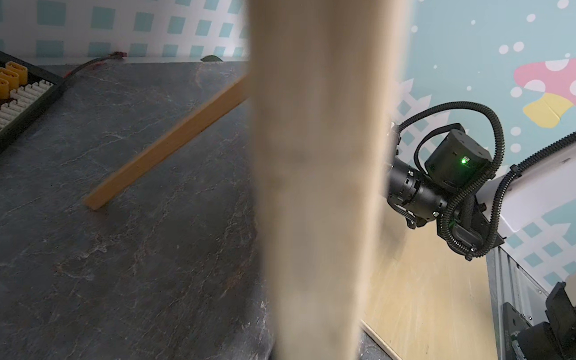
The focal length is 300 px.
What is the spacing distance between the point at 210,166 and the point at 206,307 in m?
0.173

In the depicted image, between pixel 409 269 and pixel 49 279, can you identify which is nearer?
pixel 49 279

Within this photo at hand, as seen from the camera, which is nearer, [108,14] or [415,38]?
[108,14]

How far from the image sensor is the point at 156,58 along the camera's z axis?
0.528 meters

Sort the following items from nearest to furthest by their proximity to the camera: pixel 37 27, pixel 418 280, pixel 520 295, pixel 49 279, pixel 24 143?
pixel 49 279 < pixel 24 143 < pixel 37 27 < pixel 418 280 < pixel 520 295

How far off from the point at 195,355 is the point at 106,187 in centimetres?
15.9

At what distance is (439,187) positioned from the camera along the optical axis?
0.386 metres

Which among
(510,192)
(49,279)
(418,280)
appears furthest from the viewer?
(418,280)

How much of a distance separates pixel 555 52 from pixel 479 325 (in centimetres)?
51.4

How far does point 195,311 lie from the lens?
285mm

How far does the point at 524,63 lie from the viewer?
1.886 ft

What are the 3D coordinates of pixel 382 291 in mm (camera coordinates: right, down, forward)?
(135, 145, 412)

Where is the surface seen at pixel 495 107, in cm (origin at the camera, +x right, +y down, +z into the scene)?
(47.4, -15.4, 63.1)

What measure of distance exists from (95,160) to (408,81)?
2.241 ft

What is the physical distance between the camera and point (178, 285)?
0.959 feet

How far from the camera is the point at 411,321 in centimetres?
40.2

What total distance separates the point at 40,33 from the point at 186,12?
208 millimetres

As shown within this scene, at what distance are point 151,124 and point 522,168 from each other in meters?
0.462

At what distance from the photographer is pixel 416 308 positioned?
42.5 cm

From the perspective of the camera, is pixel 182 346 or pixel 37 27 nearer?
pixel 182 346

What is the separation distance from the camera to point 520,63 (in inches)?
22.78

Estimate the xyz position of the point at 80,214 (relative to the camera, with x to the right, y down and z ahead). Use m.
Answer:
(-0.187, 0.028, 0.289)

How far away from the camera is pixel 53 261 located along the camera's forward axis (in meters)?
0.257
